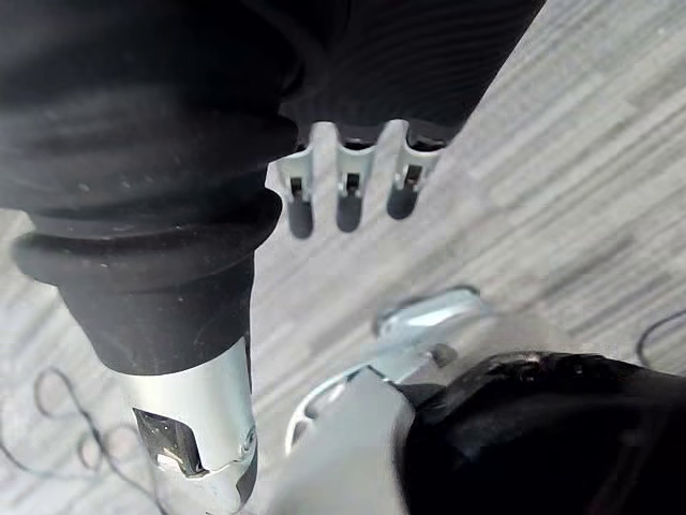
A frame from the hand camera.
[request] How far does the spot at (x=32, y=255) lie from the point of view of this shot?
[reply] About 5.4 centimeters.
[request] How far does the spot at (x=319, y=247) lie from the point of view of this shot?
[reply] About 69.8 centimeters.
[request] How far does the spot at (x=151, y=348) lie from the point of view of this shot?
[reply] About 6.5 centimeters.
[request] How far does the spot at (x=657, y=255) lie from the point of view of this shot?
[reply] About 50.9 centimeters.
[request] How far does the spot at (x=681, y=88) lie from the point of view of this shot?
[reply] About 50.7 centimeters.
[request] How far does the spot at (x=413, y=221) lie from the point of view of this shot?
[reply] About 63.6 centimeters.
